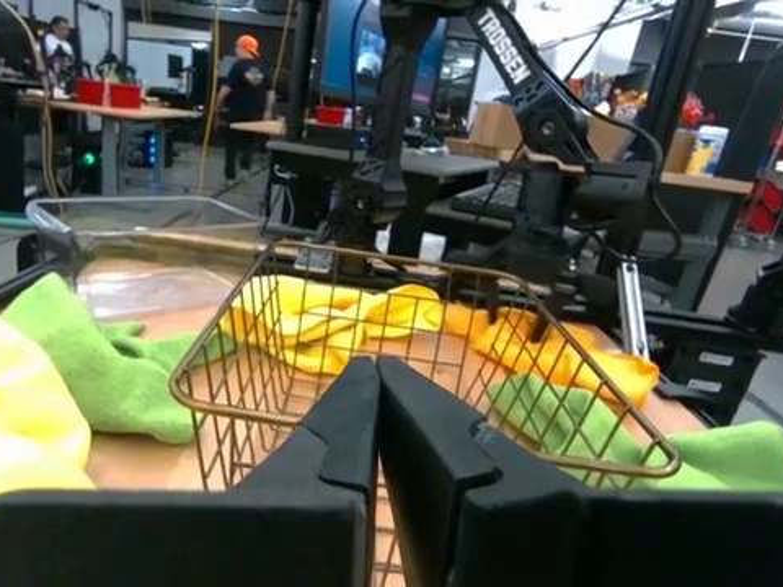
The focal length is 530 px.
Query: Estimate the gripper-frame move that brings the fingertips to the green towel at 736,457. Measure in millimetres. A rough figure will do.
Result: right by 286 mm, down by 181 mm, forward by 220 mm
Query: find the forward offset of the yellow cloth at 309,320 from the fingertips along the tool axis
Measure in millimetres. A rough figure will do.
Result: 408 mm
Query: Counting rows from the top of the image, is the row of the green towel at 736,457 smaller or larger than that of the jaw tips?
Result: larger
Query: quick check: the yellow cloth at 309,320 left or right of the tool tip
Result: left
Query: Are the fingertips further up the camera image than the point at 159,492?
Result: yes
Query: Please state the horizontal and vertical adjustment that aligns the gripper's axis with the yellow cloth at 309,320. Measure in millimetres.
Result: left by 28 mm, down by 151 mm
